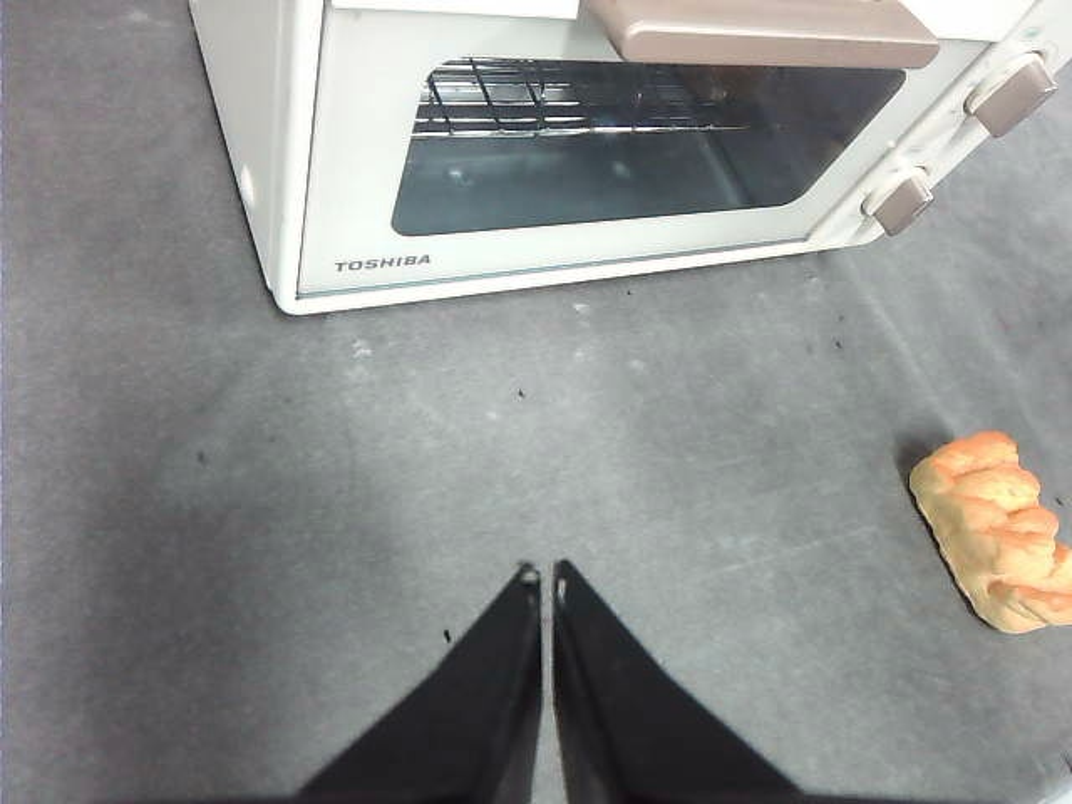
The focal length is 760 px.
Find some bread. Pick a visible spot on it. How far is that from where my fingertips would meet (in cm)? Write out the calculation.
Where the fingertips would meet: at (548, 556), depth ≈ 13.3 cm
Bread: at (995, 536), depth ≈ 38.3 cm
Forward = object depth - fingertip depth = 38.3 - 13.3 = 25.0 cm
Right of the fingertips ≈ 22.4 cm
Down from the fingertips ≈ 4.0 cm
Total distance = √(forward² + right² + down²) = √(25.0² + 22.4² + 4.0²) = 33.8 cm
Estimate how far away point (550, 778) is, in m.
0.297
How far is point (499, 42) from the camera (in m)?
0.227
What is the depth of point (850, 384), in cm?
46.0
